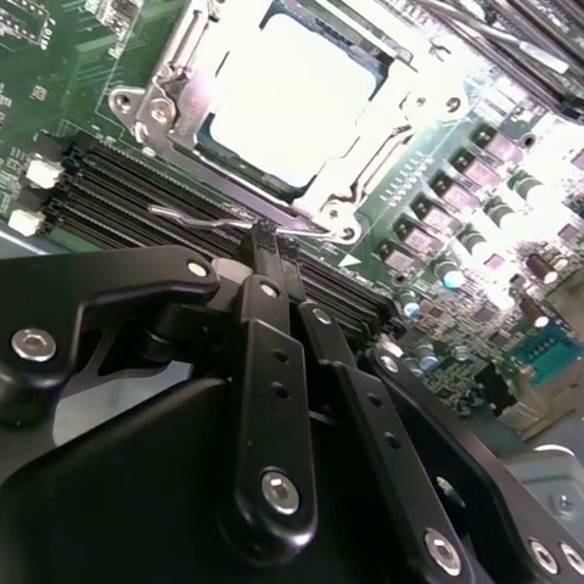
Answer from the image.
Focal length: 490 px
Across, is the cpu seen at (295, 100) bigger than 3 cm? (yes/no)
yes
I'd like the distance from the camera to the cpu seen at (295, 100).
151 mm
